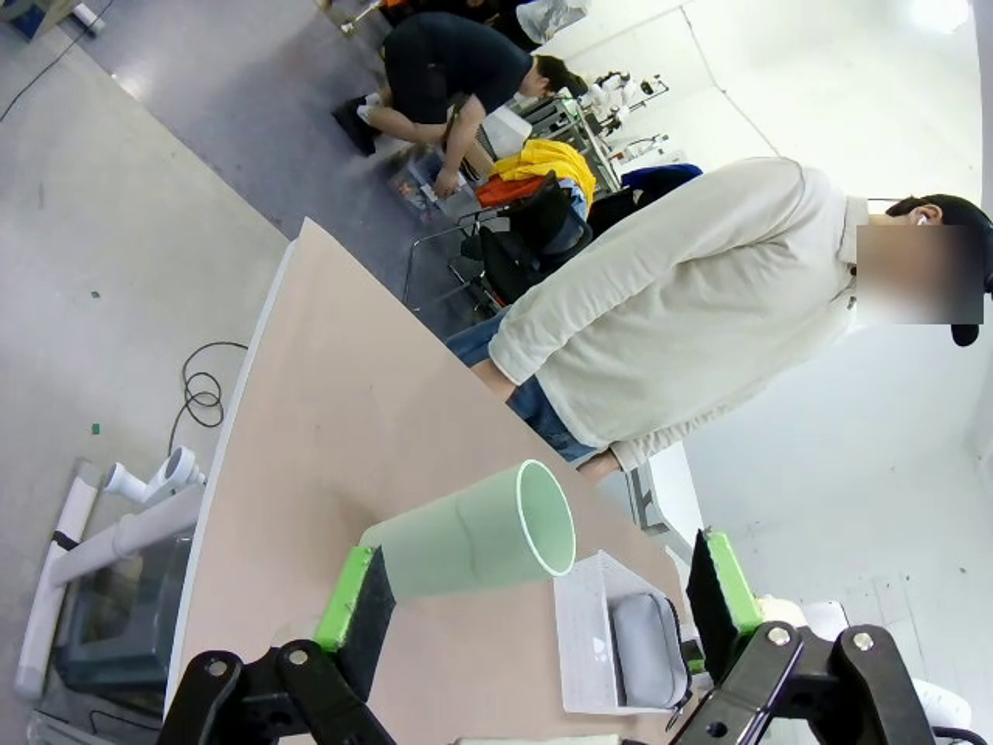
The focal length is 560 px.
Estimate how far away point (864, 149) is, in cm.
366.1
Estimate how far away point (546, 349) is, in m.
0.833
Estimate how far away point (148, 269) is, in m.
1.257
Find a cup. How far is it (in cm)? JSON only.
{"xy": [474, 536], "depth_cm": 38.1}
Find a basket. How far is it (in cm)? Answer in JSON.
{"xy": [582, 629], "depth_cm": 66.4}
